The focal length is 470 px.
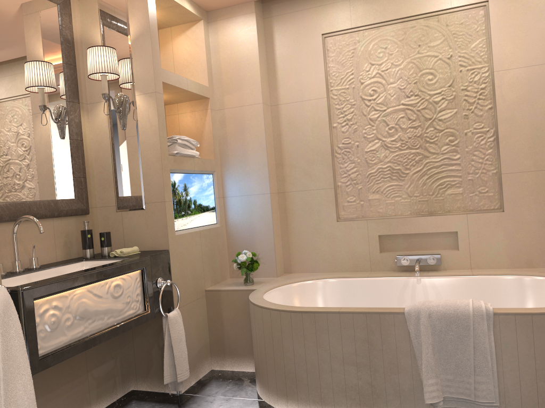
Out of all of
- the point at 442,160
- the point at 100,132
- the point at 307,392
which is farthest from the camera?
the point at 442,160

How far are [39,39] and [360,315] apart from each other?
2.23 metres

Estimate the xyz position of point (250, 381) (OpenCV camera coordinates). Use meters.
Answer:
(-0.13, 1.08, 2.87)

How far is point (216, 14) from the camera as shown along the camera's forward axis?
3417 millimetres

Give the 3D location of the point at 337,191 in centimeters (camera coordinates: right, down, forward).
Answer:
(46, -9, 335)

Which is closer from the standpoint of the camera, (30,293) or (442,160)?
(30,293)

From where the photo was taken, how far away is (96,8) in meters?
2.86

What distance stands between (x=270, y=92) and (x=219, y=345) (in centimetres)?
182

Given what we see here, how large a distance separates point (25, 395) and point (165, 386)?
1825mm

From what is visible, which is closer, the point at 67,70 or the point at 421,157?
the point at 67,70

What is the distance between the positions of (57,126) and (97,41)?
61cm

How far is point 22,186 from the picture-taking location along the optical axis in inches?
94.5

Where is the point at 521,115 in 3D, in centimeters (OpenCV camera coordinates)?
(153, -55, 290)

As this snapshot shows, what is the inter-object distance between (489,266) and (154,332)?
6.99ft

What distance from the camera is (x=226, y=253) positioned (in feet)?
11.3

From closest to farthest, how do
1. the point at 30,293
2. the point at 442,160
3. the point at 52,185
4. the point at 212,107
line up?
the point at 30,293
the point at 52,185
the point at 442,160
the point at 212,107

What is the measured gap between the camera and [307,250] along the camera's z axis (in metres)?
3.42

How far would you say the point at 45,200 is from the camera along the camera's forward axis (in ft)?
8.30

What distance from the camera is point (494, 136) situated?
299cm

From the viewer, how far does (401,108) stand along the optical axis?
3.17m

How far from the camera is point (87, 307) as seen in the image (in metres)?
2.07

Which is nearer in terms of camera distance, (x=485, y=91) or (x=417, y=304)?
(x=417, y=304)

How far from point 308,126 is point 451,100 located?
96 centimetres
